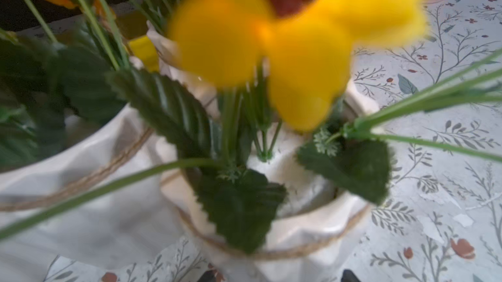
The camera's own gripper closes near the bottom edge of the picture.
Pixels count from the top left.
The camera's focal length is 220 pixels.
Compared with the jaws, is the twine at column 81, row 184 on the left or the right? Left, I think.
